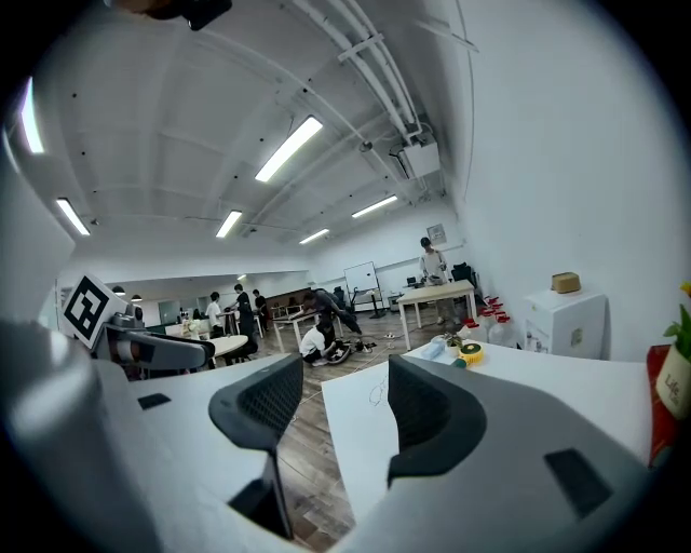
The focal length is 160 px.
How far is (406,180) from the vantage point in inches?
141.43

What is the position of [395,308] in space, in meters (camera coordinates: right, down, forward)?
(1.664, 1.063, 4.868)

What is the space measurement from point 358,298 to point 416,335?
2934 mm

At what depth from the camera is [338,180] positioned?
3598mm

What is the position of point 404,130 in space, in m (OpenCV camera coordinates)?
(0.834, -1.938, 1.681)

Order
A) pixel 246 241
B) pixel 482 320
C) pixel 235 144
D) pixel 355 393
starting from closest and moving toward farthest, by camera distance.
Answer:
1. pixel 355 393
2. pixel 482 320
3. pixel 235 144
4. pixel 246 241

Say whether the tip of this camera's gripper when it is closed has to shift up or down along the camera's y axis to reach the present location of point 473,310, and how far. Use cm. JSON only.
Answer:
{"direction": "down", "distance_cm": 39.2}

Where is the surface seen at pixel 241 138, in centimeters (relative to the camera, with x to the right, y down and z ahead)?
(-171.7, -230.8, 201.9)

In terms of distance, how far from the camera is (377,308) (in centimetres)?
538.6

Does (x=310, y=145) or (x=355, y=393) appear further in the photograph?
(x=310, y=145)

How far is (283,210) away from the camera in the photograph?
4333mm

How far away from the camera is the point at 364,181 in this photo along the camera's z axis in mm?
3776

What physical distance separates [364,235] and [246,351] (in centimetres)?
487.7

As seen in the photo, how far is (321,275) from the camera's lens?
22.135ft

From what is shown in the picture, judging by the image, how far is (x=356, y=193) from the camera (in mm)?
4250

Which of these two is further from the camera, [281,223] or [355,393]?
[281,223]

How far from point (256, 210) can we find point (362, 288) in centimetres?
426.1

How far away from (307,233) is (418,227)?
3900mm

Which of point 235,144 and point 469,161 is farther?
point 235,144

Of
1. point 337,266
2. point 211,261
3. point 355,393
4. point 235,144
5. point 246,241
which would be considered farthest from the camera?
point 337,266

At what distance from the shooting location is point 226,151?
2.149 meters

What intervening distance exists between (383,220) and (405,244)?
43.42 inches

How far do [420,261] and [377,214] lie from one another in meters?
2.914

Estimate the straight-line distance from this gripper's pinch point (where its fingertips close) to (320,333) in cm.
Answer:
248.1

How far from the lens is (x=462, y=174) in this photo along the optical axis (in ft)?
6.320

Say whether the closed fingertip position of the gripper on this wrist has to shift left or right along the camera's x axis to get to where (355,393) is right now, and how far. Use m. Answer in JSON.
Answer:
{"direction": "right", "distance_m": 0.048}

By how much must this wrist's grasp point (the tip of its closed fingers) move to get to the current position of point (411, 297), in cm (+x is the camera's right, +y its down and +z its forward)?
(98.0, 27.3, 205.1)
